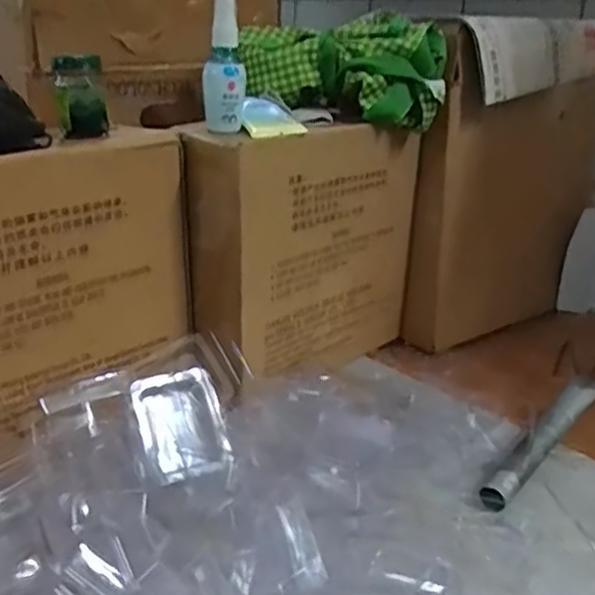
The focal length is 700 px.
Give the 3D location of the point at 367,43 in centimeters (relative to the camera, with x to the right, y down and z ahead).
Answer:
(7.3, -26.4, 72.9)

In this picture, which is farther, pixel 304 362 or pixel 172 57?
pixel 172 57

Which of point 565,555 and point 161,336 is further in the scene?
point 161,336

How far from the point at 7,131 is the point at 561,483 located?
555 mm

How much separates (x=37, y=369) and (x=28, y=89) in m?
0.361

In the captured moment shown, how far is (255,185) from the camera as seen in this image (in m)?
0.621

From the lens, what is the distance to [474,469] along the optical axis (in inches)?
24.39

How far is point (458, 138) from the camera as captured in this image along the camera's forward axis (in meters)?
0.776

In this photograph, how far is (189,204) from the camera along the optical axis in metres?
0.675

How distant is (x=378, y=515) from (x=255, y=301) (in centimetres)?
22.7

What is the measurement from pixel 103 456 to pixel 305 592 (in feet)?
0.750

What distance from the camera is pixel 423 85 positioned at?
0.719m

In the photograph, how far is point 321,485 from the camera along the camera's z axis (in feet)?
1.873

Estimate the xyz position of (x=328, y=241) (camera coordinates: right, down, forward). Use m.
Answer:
(0.032, -0.059, 0.733)

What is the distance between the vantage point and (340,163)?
2.327ft

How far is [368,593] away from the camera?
19.02 inches

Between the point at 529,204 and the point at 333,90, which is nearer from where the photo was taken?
the point at 333,90

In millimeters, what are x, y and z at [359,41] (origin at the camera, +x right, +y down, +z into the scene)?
(65, -269, 738)

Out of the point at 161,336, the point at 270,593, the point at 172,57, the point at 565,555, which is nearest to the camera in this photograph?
the point at 270,593

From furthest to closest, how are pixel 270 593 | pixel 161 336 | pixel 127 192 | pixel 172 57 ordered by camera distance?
pixel 172 57 > pixel 161 336 > pixel 127 192 > pixel 270 593

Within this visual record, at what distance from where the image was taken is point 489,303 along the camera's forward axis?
3.020 ft

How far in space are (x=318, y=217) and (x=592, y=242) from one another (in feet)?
1.576

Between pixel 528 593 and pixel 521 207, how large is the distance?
0.527m
